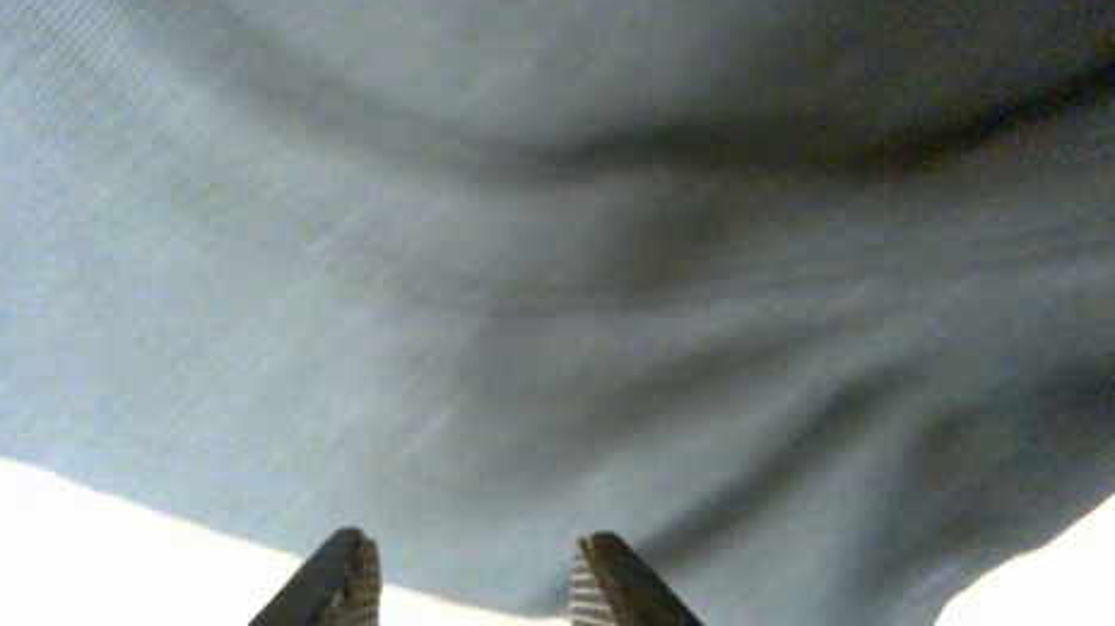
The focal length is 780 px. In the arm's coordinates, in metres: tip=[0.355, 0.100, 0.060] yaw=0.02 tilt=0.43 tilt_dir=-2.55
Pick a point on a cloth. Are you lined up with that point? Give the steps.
Cloth: at (492, 205)
Spot straight below the gripper: (595, 287)
Error right in the picture ≈ -0.020 m
Error up in the picture ≈ 0.013 m
Picture right, in the arm's axes = (cos(yaw), sin(yaw)) = (cos(0.02), sin(0.02)) = (1.000, 0.020)
Picture up, in the arm's axes = (-sin(yaw), cos(yaw)) = (-0.020, 1.000)
Move = error right · picture right + error up · picture up = -0.020 · (1.000, 0.020) + 0.013 · (-0.020, 1.000) = (-0.020, 0.013) m
New position = tip + move = (0.355, 0.100) + (-0.020, 0.013) = (0.335, 0.113) m
Distance to move = √((-0.020)² + 0.013²) = 0.024 m
Lined up (within 0.02 m)? 0.024 ≥ 0.02, so no
